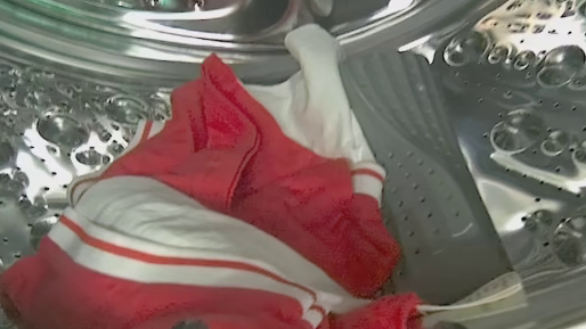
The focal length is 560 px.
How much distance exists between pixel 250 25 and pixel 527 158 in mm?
168

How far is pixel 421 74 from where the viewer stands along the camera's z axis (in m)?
0.29

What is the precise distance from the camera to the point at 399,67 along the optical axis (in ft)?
0.95

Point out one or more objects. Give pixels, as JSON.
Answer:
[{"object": "red jersey", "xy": [239, 231]}]

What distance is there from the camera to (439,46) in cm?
29.8

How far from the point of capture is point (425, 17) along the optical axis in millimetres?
304

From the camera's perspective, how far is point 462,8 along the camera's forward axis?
0.29 m

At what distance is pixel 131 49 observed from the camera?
324 millimetres

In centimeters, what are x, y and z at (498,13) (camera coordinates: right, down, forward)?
(10.4, -7.5, 28.4)

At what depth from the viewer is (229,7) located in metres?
0.32

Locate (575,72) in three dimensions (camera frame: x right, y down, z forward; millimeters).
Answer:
(131, -43, 255)

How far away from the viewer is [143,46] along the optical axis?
325mm
